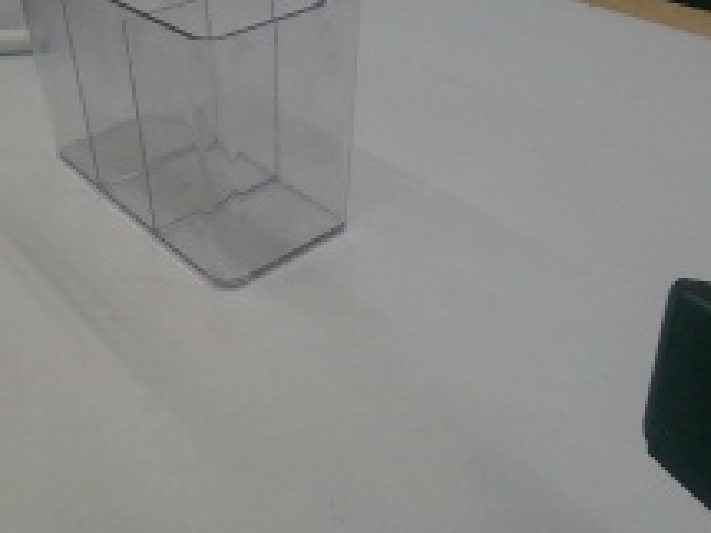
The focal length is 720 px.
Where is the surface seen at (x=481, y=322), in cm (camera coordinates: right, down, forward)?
(3.8, 1.8, 23.6)

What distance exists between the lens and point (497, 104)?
35.7cm

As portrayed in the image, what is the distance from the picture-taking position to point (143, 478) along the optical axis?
17.9cm

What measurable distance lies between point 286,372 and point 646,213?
0.159 metres

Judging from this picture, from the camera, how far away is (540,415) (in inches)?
8.22

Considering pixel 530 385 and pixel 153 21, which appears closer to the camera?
pixel 153 21

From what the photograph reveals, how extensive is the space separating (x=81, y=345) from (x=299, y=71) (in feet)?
0.349

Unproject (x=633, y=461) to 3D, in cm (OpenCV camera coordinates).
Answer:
(7.0, 5.0, 20.0)

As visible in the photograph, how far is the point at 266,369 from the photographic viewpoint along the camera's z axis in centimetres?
21.2

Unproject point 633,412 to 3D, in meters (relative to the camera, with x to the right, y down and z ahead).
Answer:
(0.075, 0.040, 0.213)

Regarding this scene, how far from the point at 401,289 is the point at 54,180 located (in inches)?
5.96

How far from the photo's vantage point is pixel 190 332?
8.73 inches

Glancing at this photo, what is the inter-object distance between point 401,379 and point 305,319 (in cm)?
3.7

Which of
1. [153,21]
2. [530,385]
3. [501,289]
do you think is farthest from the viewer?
[501,289]

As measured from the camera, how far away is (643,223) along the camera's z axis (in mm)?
287

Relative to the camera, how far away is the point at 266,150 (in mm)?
217

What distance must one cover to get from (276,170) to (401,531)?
0.365 ft

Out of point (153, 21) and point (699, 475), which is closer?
point (699, 475)

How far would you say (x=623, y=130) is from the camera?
1.125 feet

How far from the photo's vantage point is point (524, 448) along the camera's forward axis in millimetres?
199

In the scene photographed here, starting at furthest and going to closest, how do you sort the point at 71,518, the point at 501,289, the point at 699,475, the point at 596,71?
the point at 596,71 > the point at 501,289 > the point at 71,518 > the point at 699,475

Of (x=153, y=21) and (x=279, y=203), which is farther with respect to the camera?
(x=279, y=203)

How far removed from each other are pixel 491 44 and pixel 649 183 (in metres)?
0.145
